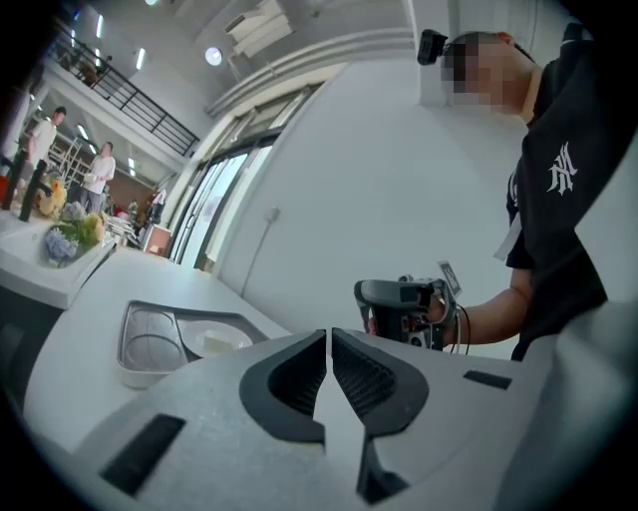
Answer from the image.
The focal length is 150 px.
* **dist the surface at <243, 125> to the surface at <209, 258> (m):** 3.7
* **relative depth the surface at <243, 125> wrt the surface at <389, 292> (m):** 2.8
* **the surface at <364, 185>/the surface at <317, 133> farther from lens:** surface at <317, 133>
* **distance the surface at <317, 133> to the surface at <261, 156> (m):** 1.4
